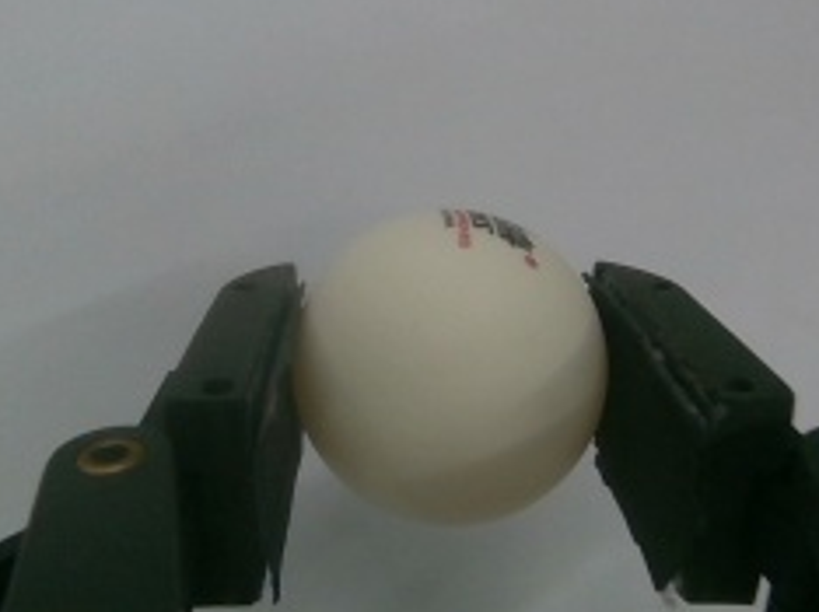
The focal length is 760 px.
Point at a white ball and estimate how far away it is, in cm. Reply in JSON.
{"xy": [449, 358], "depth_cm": 7.3}
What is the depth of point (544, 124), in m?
0.203
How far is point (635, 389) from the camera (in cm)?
7.4
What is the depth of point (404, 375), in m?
0.074
